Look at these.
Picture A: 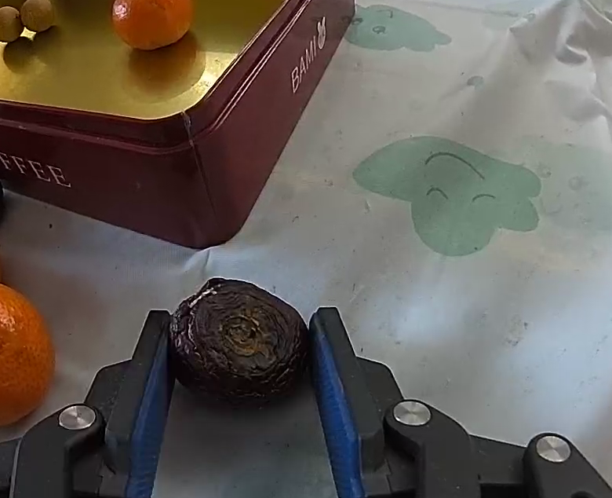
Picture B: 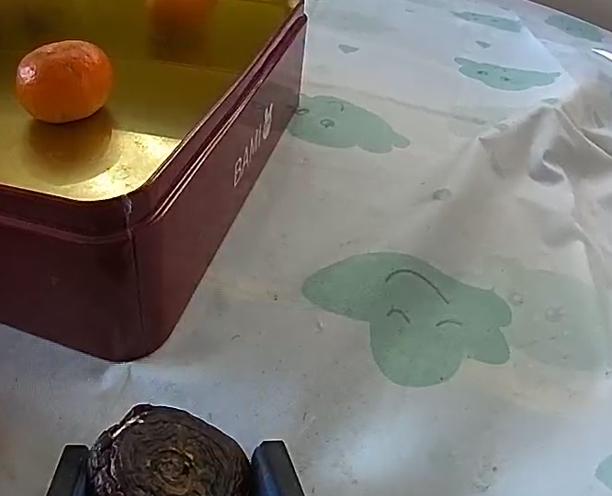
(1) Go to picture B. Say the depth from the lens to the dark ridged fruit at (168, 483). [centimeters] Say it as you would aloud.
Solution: ten centimetres
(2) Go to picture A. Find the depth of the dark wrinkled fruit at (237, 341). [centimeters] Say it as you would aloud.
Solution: eleven centimetres
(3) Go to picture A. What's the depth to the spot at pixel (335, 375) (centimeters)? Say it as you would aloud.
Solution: nine centimetres
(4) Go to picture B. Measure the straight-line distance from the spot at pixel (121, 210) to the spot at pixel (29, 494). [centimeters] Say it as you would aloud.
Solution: seven centimetres
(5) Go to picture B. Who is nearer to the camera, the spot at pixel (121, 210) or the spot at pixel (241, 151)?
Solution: the spot at pixel (121, 210)
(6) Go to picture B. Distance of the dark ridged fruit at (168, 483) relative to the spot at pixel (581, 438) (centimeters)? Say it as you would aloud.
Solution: eleven centimetres
